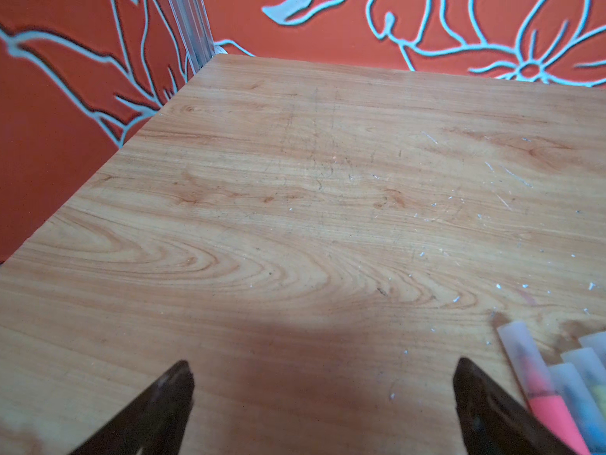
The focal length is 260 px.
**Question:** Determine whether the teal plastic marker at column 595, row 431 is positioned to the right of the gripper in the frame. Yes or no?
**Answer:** yes

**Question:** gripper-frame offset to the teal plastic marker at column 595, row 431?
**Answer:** 0.135 m to the right / 0.053 m down / 0.008 m forward

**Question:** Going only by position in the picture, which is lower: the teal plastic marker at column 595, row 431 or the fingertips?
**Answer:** the teal plastic marker at column 595, row 431

